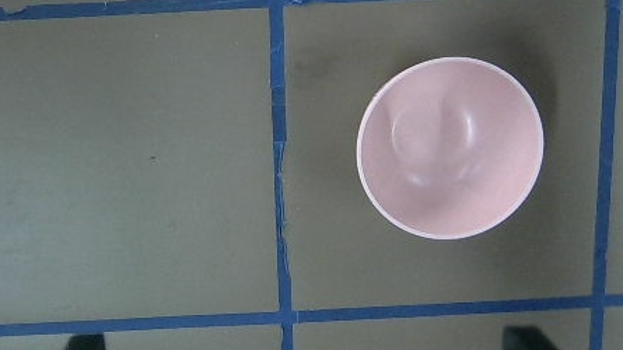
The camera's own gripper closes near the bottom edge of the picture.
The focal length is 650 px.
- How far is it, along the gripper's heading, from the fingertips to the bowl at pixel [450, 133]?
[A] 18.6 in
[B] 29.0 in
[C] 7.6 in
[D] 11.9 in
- [D]
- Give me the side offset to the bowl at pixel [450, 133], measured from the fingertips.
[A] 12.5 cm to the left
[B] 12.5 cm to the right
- [B]
